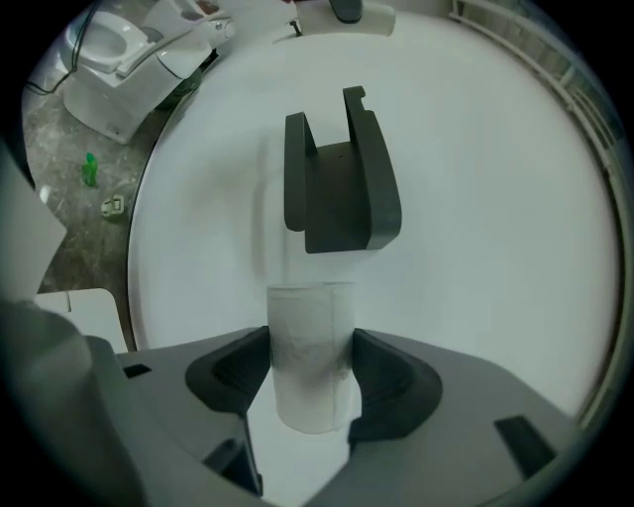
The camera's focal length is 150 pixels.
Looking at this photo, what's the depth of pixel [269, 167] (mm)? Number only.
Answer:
239
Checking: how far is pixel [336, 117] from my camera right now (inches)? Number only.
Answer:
8.4
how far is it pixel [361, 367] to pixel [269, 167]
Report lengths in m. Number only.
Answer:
0.296
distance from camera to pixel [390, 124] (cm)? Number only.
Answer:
18.4
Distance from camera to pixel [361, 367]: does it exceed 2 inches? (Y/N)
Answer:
Y
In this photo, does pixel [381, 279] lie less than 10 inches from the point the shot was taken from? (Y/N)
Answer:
Y
